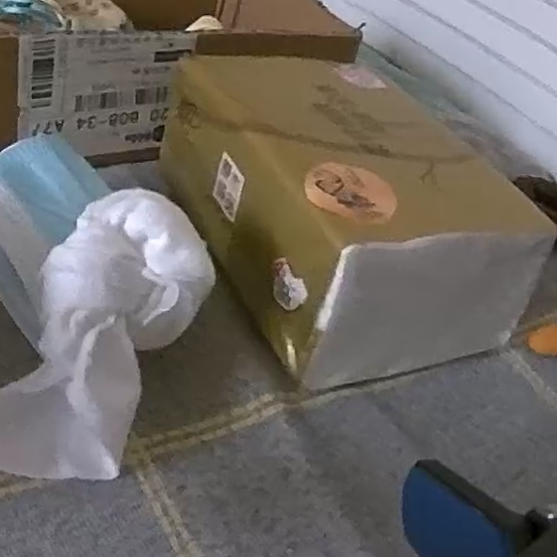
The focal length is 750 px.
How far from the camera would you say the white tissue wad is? around 203 millimetres
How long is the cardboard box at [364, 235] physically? around 156 millimetres
